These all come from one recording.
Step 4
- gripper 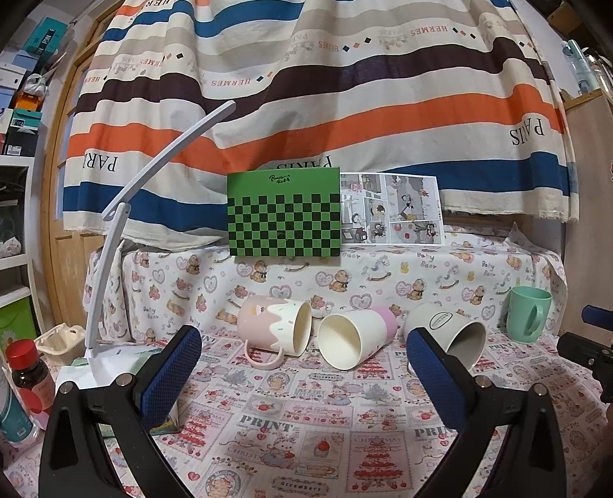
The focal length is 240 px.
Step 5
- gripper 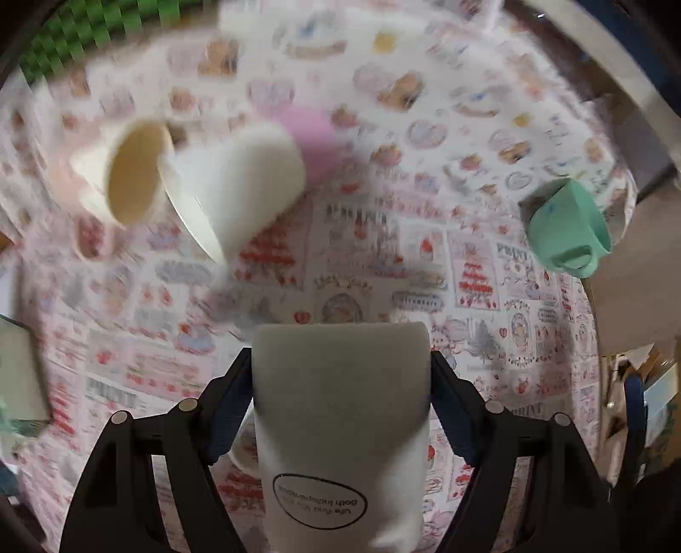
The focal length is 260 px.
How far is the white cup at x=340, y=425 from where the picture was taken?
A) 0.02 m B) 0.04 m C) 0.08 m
C)
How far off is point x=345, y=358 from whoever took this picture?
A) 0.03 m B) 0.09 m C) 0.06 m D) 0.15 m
B)
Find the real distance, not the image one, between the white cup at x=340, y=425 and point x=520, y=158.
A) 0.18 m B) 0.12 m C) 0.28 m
C)
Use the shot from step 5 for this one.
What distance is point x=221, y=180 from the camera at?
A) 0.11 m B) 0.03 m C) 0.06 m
A)
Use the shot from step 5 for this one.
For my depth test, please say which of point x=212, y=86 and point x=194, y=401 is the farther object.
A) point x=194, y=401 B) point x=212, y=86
B)
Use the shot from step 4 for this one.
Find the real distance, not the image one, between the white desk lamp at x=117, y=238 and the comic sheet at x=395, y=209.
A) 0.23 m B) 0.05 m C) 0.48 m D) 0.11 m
C)
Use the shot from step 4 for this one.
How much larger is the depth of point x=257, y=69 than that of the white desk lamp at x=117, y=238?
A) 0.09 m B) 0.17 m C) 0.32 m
B)
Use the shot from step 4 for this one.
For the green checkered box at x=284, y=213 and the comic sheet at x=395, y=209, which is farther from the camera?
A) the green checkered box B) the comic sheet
B)
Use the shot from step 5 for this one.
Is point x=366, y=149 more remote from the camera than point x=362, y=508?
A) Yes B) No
A)
